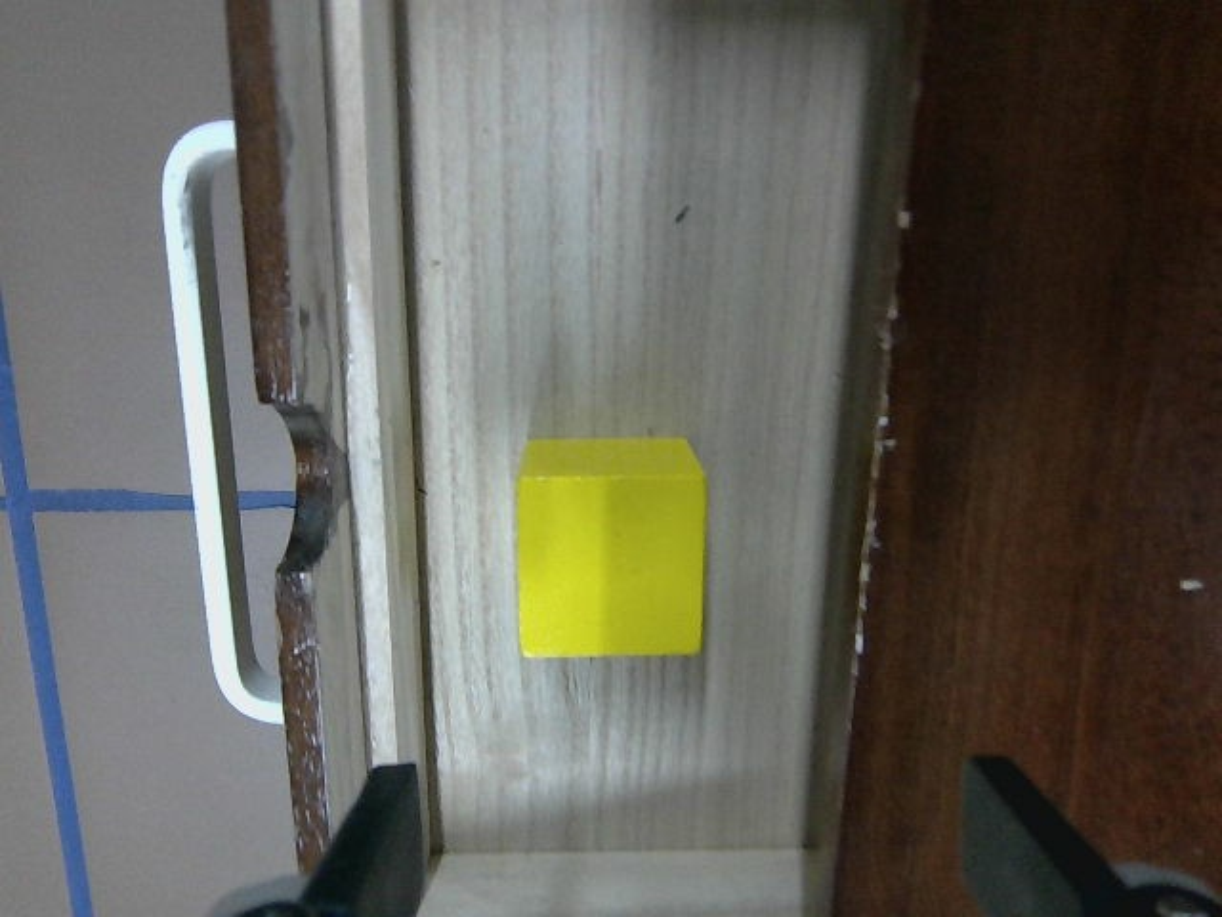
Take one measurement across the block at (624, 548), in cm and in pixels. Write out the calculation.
Real span ≈ 4.8 cm
Endpoints: (518, 548), (703, 548)
Apparent span = 703 - 518 = 185 px
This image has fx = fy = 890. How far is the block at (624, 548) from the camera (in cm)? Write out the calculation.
Distance = focal length · real span / apparent span = 890 · 4.8 / 185 = 23.1 cm
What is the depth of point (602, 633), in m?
0.233
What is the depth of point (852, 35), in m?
0.247
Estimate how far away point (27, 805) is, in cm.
42.5
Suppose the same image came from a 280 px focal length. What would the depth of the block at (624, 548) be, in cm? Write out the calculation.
Distance = focal length · real span / apparent span = 280 · 4.8 / 185 = 7.3 cm
